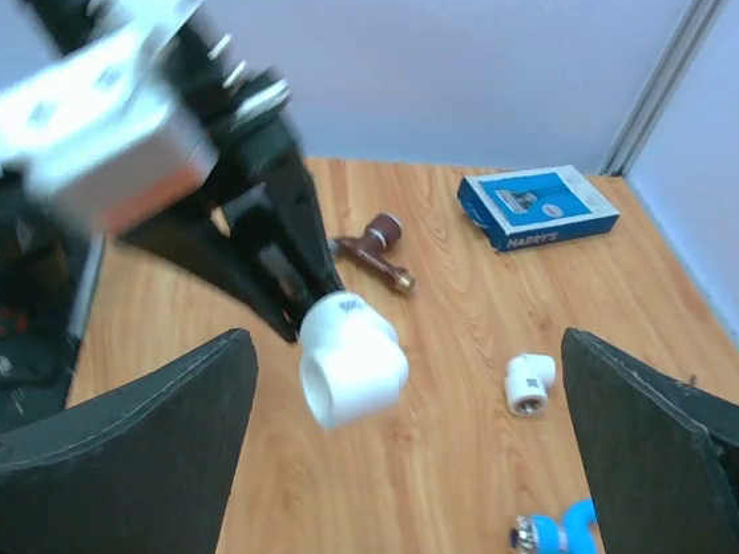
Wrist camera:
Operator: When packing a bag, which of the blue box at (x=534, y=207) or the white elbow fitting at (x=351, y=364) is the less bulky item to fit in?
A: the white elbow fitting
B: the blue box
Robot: A
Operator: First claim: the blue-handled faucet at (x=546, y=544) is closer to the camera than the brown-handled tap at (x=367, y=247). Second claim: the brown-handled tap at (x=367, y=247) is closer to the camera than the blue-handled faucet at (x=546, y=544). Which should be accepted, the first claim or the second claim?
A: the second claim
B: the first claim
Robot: B
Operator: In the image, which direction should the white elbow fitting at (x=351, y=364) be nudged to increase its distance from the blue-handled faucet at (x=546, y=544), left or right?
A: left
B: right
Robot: A
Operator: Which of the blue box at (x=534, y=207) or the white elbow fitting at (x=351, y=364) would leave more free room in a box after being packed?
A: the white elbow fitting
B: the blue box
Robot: A
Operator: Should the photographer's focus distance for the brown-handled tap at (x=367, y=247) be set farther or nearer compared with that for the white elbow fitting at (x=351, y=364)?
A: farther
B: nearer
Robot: A
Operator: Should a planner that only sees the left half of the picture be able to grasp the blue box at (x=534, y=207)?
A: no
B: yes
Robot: A
